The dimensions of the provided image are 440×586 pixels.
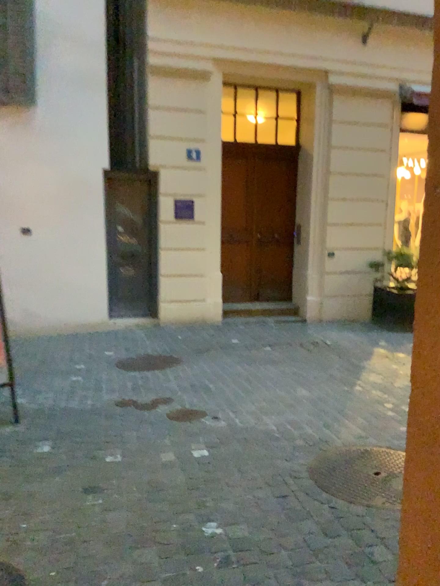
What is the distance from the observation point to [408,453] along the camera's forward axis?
98cm

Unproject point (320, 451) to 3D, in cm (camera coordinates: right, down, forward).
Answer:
(60, 97, 285)

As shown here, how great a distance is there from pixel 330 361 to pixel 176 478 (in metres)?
2.76

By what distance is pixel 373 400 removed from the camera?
371cm

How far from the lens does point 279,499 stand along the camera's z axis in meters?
2.33

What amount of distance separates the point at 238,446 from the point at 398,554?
1.99m

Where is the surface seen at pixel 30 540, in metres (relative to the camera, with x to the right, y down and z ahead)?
(-0.79, 1.06, 2.03)

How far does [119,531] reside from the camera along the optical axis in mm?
2084

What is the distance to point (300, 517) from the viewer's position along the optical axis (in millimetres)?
2170

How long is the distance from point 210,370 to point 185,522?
8.14 ft

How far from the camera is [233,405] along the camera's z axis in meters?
3.67

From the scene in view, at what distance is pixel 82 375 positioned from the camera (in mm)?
4555

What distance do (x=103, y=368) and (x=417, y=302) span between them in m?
4.19

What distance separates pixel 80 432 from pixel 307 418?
1.53m

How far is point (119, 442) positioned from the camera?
303cm

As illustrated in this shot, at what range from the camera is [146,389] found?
4.10 metres

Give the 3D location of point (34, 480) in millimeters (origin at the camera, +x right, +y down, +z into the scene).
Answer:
(-971, 1021, 2553)
